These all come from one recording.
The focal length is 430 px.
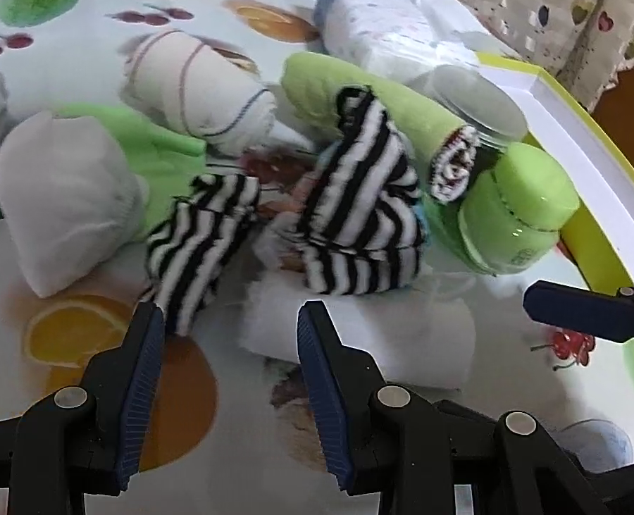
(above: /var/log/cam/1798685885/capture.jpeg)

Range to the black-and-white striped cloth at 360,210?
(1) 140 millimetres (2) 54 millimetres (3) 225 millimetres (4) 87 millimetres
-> (1) 140 millimetres
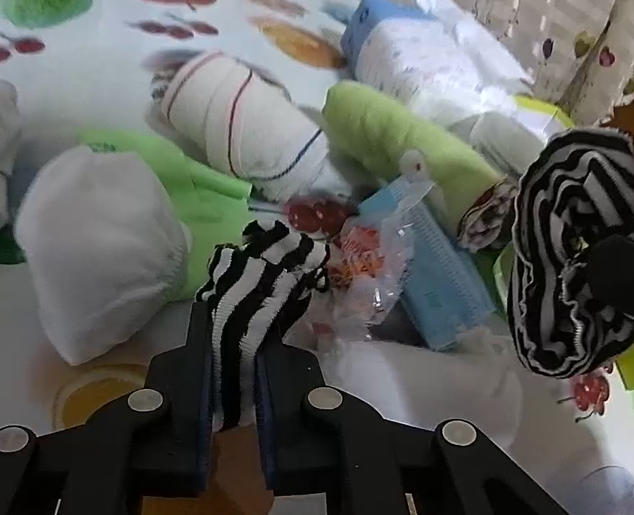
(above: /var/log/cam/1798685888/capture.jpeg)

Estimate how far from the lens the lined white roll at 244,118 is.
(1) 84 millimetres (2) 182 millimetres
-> (2) 182 millimetres
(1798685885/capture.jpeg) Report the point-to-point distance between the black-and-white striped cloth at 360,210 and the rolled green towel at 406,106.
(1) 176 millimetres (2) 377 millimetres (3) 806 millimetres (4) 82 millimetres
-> (4) 82 millimetres
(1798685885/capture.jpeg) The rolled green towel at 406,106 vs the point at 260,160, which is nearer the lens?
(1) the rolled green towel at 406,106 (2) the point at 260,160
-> (1) the rolled green towel at 406,106
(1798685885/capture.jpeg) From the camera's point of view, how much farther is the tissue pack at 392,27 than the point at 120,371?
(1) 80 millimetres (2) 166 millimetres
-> (2) 166 millimetres
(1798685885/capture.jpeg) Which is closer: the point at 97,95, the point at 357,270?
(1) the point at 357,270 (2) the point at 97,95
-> (1) the point at 357,270
